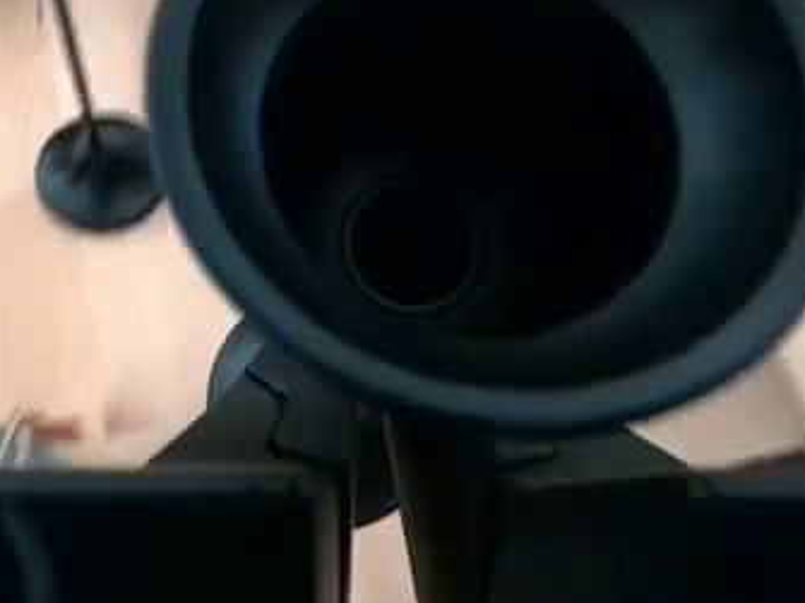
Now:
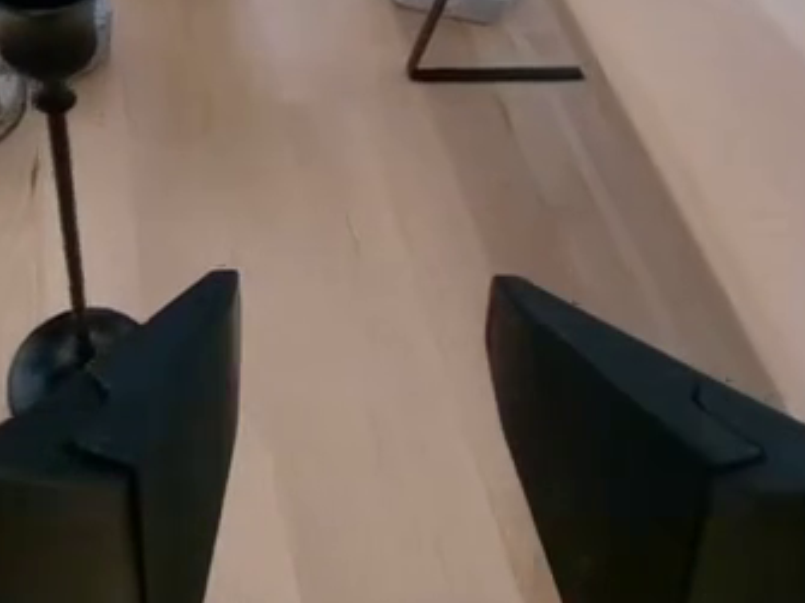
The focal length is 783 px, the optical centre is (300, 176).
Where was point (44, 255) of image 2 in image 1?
[56, 75]
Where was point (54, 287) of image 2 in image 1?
[67, 100]
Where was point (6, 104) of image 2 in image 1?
out of view
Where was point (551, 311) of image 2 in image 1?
on the gripper
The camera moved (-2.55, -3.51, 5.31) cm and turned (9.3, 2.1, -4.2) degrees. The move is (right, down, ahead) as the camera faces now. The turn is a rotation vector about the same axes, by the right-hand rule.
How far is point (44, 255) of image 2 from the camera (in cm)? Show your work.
In image 1: (56, 75)
Lens distortion: small
Corrected for the turn = (56, 75) rotated by (-9.3, -2.1, 4.2) degrees = (30, 183)
Disparity in y = 183 - 255 = -72 px
Pixels from centre = 183 - 176 = 7 px
Depth = (focal length * move down - pixels from centre * move ahead) / disparity = (783 * (-3.51) - 7 * 5.31) / (-72) = (-2748.33 - 37.17) / (-72) = -2785.5 / (-72) = 38.7 cm
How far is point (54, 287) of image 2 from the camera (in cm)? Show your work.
In image 1: (67, 100)
Lens distortion: small
Corrected for the turn = (67, 100) rotated by (-9.3, -2.1, 4.2) degrees = (38, 209)
Disparity in y = 209 - 287 = -78 px
Pixels from centre = 209 - 176 = 33 px
Depth = (focal length * move down - pixels from centre * move ahead) / disparity = (783 * (-3.51) - 33 * 5.31) / (-78) = (-2748.33 - 175.23) / (-78) = -2923.56 / (-78) = 37.5 cm
